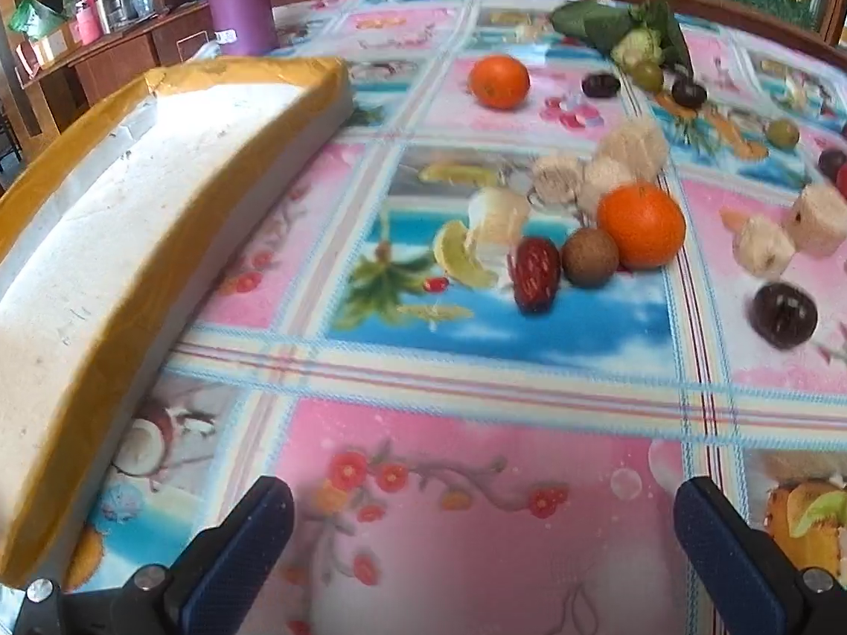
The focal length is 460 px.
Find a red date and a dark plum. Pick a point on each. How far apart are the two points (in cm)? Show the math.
Red date: at (537, 275), depth ~ 15.0 cm
Dark plum: at (782, 316), depth ~ 14.4 cm
Gap across the image ~ 9.4 cm
Depth gap = 15.0 - 14.4 = 0.6 cm
Distance = sqrt(gap across the image**2 + depth gap**2) = sqrt(9.4**2 + 0.6**2) = 9.4 cm
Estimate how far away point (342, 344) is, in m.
0.150
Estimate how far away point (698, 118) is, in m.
0.267
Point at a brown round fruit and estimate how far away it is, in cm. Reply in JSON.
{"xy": [591, 257], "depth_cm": 15.4}
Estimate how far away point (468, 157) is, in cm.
21.6
